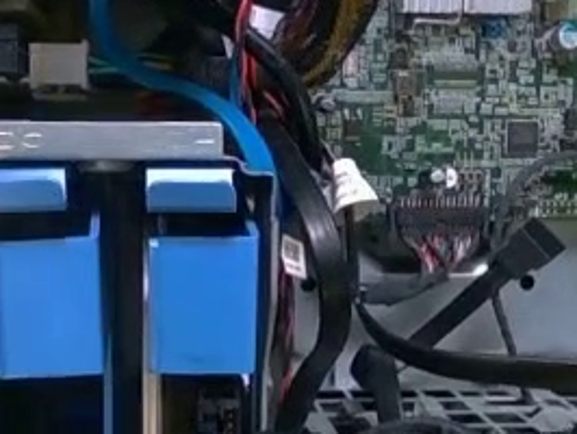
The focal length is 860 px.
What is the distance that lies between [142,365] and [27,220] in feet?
0.127

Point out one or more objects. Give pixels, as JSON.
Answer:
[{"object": "thin blue wire", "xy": [100, 9]}]

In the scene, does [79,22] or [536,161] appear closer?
[79,22]

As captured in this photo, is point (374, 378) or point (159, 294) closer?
point (159, 294)

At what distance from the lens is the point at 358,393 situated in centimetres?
29.1

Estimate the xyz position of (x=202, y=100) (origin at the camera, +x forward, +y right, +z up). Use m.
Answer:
(0.207, -0.021, 0.028)

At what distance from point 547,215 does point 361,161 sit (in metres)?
0.070

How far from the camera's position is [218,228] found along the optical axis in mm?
161

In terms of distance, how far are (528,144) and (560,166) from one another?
0.015m

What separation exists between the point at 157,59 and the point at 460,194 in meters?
0.126

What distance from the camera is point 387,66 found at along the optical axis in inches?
11.78

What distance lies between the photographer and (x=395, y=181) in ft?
0.998

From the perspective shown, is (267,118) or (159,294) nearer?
(159,294)

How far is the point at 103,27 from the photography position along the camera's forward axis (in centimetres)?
21.3

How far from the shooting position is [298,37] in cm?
23.6

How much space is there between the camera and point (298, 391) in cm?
21.2

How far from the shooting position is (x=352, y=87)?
11.73 inches

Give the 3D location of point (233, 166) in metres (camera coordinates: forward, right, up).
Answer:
(0.161, -0.011, 0.010)
